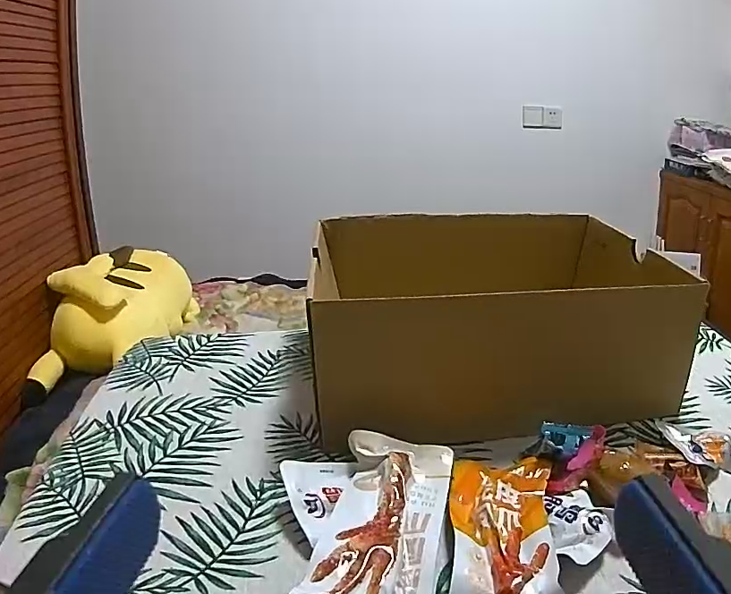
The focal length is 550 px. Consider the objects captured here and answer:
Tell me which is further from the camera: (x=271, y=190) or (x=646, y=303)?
(x=271, y=190)

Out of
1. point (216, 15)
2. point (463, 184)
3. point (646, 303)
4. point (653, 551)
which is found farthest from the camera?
point (463, 184)

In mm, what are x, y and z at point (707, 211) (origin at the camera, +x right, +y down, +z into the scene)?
(1343, -353, 1855)

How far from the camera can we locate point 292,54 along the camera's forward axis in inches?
77.58

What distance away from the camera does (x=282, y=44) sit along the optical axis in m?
1.95

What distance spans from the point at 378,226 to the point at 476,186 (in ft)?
5.66

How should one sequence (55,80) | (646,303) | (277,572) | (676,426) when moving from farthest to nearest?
(55,80)
(676,426)
(646,303)
(277,572)

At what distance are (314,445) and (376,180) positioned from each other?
6.081 feet

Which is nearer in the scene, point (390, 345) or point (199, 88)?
point (390, 345)

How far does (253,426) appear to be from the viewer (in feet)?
1.43

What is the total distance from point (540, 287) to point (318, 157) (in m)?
1.66

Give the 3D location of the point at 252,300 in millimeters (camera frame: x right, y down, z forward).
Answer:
(-292, 7, 1408)

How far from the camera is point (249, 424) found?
440 millimetres

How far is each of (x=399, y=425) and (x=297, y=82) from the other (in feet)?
6.19

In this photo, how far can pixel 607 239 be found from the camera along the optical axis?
0.54 metres

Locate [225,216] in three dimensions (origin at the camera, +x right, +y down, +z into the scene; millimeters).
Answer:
(-570, -332, 2185)

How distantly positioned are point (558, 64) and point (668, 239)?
2.965 feet

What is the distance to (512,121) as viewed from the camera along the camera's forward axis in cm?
210.6

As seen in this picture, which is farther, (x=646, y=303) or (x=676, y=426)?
(x=676, y=426)

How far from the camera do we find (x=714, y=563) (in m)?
0.07

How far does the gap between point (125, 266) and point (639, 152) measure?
208.9 centimetres

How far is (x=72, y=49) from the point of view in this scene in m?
1.07

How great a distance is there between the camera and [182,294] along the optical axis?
123.7 cm
